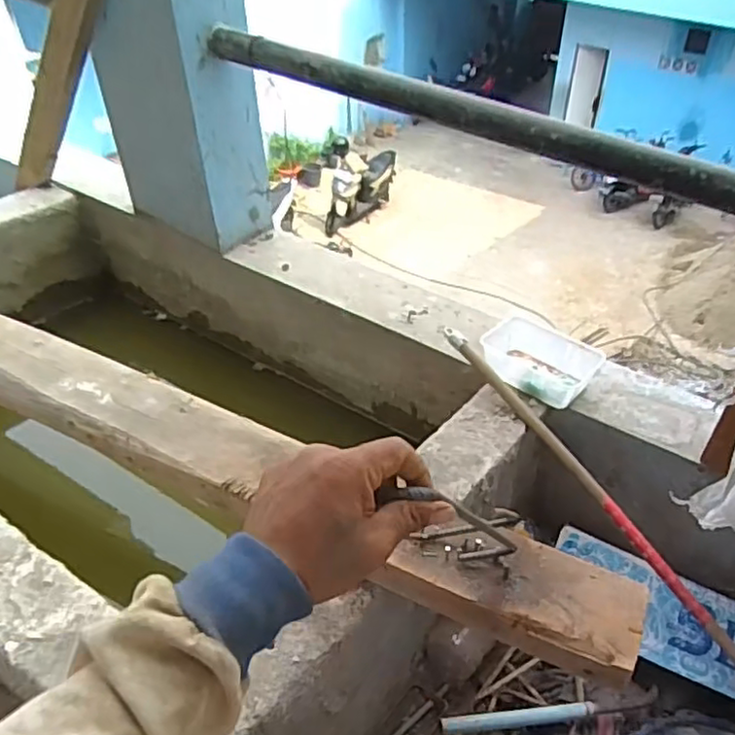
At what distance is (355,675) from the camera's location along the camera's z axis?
738 millimetres

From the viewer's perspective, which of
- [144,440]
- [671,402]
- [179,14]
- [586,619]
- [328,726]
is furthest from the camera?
[179,14]

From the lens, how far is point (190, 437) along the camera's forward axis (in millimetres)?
831

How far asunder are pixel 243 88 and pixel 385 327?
1.530 ft

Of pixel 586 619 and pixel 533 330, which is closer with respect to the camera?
pixel 586 619

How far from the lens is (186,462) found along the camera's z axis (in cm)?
79.9

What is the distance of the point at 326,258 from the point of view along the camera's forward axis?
51.66 inches

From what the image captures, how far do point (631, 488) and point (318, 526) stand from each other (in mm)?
715

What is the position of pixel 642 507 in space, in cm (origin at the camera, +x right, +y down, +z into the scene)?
(42.2, 21.6, 93.3)

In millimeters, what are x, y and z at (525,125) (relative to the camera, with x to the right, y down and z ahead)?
(203, -291, 856)

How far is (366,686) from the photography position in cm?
78.3

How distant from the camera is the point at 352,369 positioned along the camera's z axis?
3.975ft

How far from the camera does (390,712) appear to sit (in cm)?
84.7

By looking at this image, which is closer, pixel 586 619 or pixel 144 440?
pixel 586 619

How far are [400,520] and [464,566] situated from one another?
29.9 cm

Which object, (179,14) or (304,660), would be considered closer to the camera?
(304,660)

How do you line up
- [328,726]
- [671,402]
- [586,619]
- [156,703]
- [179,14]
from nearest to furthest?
[156,703] < [586,619] < [328,726] < [671,402] < [179,14]

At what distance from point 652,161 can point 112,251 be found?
1141 mm

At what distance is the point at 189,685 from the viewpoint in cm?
31.3

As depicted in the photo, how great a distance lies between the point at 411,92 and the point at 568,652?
0.750 m

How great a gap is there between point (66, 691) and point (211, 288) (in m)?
1.119

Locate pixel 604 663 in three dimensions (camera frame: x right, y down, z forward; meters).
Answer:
(0.226, 0.283, 0.562)

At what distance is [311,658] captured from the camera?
0.638m
